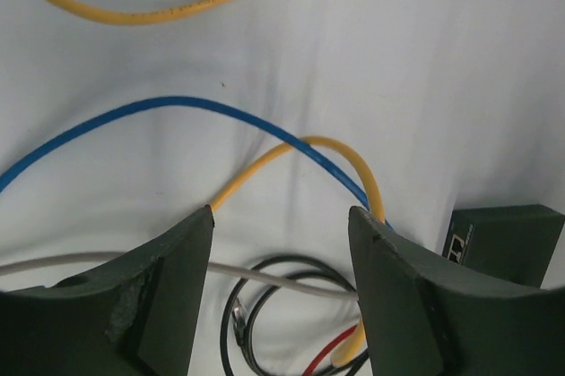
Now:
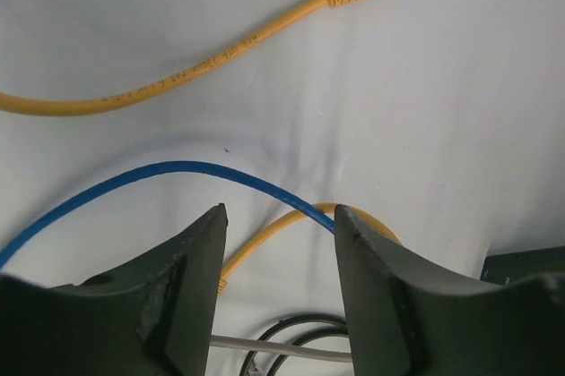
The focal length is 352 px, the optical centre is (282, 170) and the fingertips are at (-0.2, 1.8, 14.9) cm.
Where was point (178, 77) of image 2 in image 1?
[185, 7]
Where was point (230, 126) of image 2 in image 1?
[226, 62]
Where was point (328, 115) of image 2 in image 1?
[313, 58]
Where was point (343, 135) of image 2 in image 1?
[325, 79]
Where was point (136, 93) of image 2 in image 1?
[148, 15]
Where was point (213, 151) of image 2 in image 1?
[210, 85]
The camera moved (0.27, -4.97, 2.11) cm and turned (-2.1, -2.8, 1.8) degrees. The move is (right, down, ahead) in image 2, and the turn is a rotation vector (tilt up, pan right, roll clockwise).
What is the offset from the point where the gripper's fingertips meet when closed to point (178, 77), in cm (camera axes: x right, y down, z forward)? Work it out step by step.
Same point in image 1: (185, 7)
Lens distortion: small
Without the rotation = (185, 7) rotated by (2.1, 2.8, -1.8) degrees = (196, -4)
Disparity in y = -4 - 77 = -81 px
Pixels from centre = -4 - 170 = -174 px
Depth = (focal length * move down - pixels from centre * move ahead) / disparity = (352 * (-4.97) - (-174) * 2.11) / (-81) = (-1749.44 - (-367.14)) / (-81) = -1382.3 / (-81) = 17.1 cm
Right of the camera = (x - centre x) * depth / focal length = (178 - 282) * 17.1 / 352 = -5.1 cm
Down from the camera = (y - centre y) * depth / focal length = (77 - 170) * 17.1 / 352 = -4.5 cm
Offset = (right, down, depth) - fingertips = (-5.1, -4.5, 17.1) - (-0.2, 1.8, 14.9) = (-4.9, -6.3, 2.2) cm
Between the fingers? no
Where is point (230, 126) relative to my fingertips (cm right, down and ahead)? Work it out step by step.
Same point in image 1: (226, 62)
Lens distortion: small
Without the rotation = (226, 62) rotated by (2.1, 2.8, -1.8) degrees = (239, 50)
Disparity in y = 50 - 126 = -76 px
Pixels from centre = 50 - 170 = -120 px
Depth = (focal length * move down - pixels from centre * move ahead) / disparity = (352 * (-4.97) - (-120) * 2.11) / (-76) = (-1749.44 - (-253.2)) / (-76) = -1496.24 / (-76) = 19.7 cm
Right of the camera = (x - centre x) * depth / focal length = (230 - 282) * 19.7 / 352 = -2.9 cm
Down from the camera = (y - centre y) * depth / focal length = (126 - 170) * 19.7 / 352 = -2.5 cm
Offset = (right, down, depth) - fingertips = (-2.9, -2.5, 19.7) - (-0.2, 1.8, 14.9) = (-2.7, -4.3, 4.8) cm
Between the fingers? no
